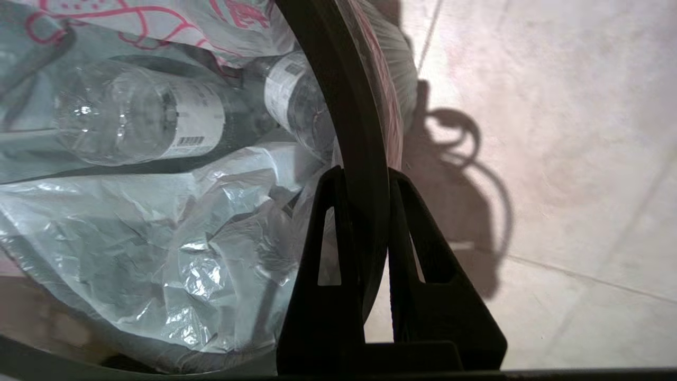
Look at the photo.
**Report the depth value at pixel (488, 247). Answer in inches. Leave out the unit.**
17.9

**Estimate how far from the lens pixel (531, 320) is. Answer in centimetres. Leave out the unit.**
48.4

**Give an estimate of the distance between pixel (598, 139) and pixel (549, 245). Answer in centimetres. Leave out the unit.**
14.4

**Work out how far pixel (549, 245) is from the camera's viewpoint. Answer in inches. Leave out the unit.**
17.3

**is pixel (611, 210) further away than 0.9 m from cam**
No.

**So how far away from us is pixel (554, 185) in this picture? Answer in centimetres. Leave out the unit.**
41.0

